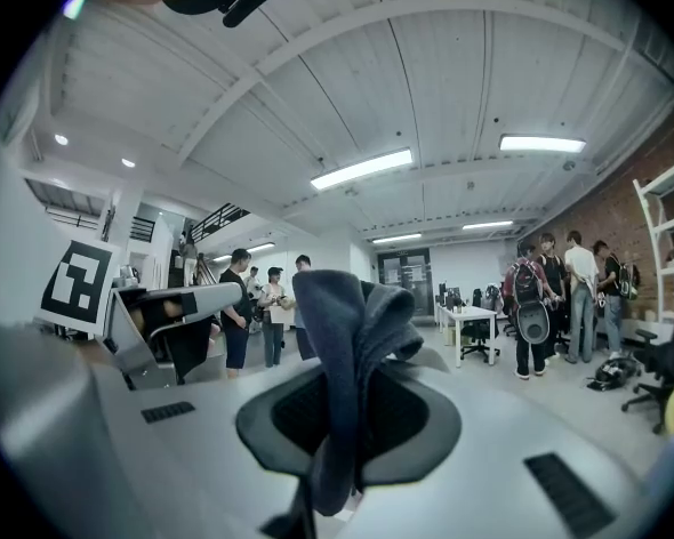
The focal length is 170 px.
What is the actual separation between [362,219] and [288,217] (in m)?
1.708

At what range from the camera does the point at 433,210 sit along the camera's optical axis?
3384 millimetres

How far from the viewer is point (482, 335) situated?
6.439 ft

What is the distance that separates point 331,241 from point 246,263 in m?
2.708

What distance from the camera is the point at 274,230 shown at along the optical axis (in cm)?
433.8

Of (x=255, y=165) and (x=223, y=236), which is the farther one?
(x=223, y=236)

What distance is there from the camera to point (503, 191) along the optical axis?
227.5 cm

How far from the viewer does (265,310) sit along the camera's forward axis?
2198 mm

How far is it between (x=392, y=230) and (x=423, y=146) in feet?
8.628

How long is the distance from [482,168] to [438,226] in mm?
2143

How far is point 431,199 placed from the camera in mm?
2953

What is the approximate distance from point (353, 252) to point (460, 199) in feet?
8.681

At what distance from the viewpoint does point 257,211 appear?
2.913 meters

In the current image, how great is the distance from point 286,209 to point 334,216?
1.056m

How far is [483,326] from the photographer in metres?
2.018

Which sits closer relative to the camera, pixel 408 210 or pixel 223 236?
pixel 408 210

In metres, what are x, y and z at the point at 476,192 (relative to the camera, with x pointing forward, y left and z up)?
(2.500, -2.598, 1.479)

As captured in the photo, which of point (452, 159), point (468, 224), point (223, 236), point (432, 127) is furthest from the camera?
point (223, 236)

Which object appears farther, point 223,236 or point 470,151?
point 223,236

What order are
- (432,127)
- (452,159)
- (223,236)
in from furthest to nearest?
(223,236)
(452,159)
(432,127)

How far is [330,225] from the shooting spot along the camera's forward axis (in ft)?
14.011

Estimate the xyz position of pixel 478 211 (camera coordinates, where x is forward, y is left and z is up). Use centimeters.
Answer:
(319.0, -327.1, 138.1)

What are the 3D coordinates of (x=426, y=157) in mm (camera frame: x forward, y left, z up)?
(1903, -1176, 1526)
